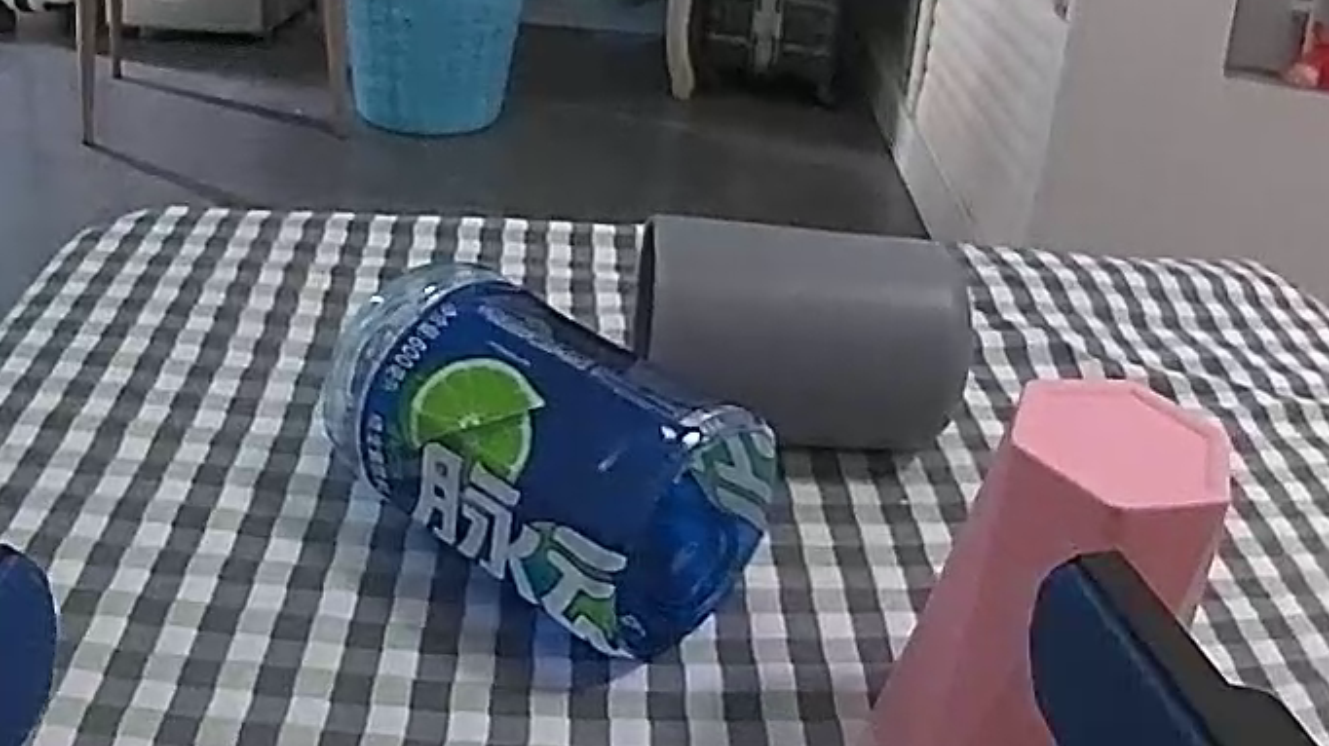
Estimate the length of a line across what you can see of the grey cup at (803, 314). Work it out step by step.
Actual size ≈ 6.9 cm
Edges: (791, 449), (811, 228)
Size in the image = √((811 − 791)² + (449 − 228)²) = 222 px
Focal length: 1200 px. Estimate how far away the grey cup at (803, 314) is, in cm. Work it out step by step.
Distance = focal length × actual size / size in the image = 1200 × 6.9 / 222 = 37.3 cm
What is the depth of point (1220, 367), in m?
0.441
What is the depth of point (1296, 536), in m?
0.336
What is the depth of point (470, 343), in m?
0.306
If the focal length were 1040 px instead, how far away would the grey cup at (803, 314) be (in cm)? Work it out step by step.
Distance = focal length × actual size / size in the image = 1040 × 6.9 / 222 = 32.3 cm
